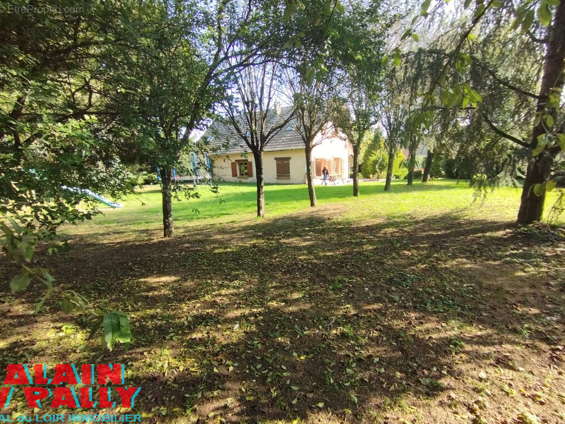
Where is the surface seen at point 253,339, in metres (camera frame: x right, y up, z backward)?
(-0.32, -1.44, -3.26)

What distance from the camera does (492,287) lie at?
434 cm

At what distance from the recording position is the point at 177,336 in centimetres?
332

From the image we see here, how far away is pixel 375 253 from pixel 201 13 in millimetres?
5981

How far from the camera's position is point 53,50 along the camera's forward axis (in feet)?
12.4

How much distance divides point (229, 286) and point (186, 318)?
1040mm

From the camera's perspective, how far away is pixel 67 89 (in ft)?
14.1

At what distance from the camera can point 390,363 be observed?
2.85 meters

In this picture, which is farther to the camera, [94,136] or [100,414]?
[94,136]

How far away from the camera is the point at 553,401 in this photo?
93.3 inches

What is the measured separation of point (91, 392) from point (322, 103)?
927 centimetres

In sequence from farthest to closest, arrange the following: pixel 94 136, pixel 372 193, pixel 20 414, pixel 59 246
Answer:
pixel 372 193 → pixel 94 136 → pixel 59 246 → pixel 20 414

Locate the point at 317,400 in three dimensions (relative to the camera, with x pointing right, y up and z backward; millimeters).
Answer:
(291, -1582, -2429)

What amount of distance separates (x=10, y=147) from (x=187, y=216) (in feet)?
29.1

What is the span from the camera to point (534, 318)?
354cm

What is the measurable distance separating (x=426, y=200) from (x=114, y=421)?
13876mm

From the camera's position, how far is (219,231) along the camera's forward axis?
876cm

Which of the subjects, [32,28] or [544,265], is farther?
[544,265]

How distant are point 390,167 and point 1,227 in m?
18.9

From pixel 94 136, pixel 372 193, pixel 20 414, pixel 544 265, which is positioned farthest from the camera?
pixel 372 193

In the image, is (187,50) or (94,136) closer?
(94,136)

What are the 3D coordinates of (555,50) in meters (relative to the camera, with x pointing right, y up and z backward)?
(5.57, 3.29, -5.90)

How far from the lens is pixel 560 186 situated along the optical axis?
15.8 ft
